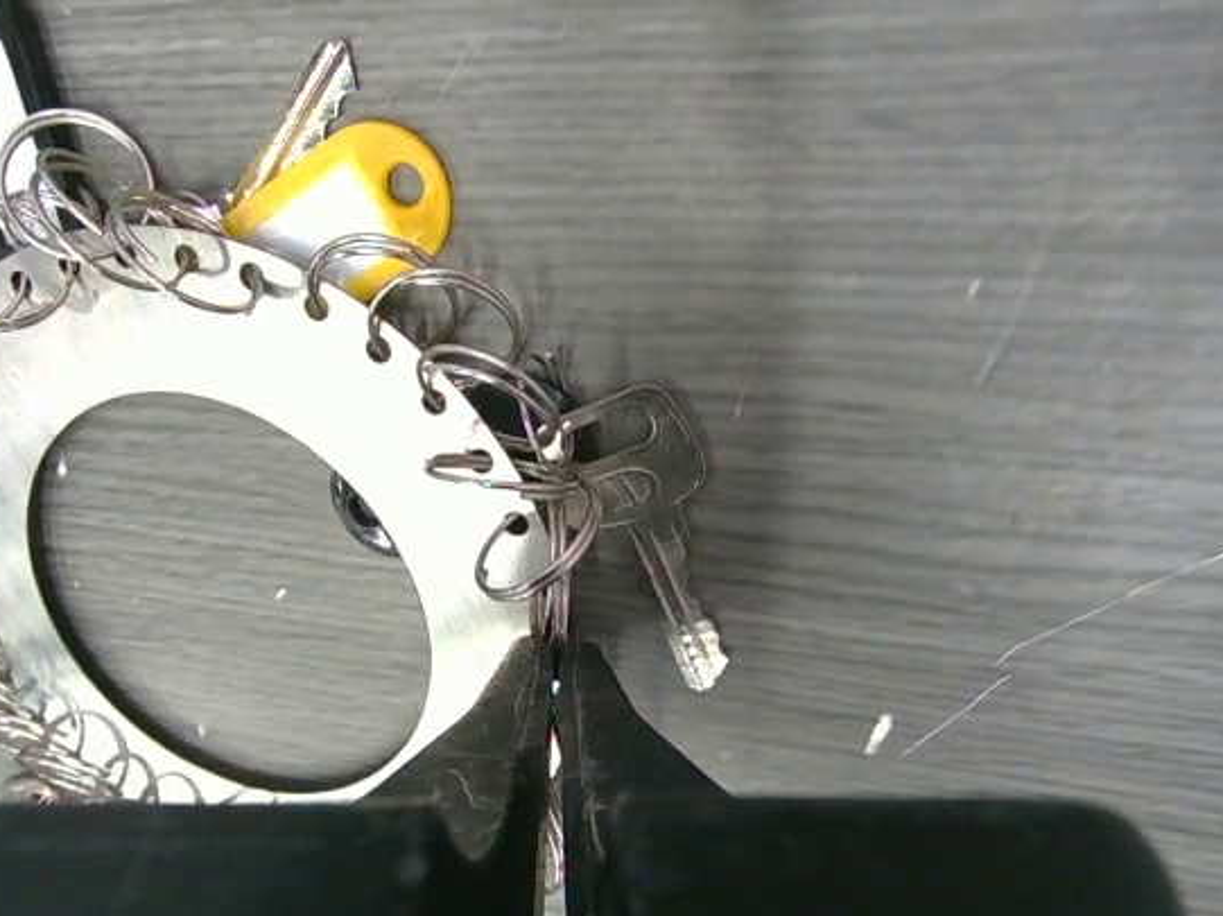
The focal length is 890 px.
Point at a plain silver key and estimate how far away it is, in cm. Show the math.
Pixel: (326, 80)
Endpoints: (261, 186), (349, 48)
Size in the image = sqrt((349 - 261)^2 + (186 - 48)^2) = 164 px
True size ≈ 2.4 cm
Depth = focal length * true size / size in the image = 890 * 2.4 / 164 = 13.0 cm
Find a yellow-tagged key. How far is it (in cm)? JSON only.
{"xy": [347, 186], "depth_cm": 13.0}
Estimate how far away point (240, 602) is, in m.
0.17
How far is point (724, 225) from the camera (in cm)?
12.2
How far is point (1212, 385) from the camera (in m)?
0.11
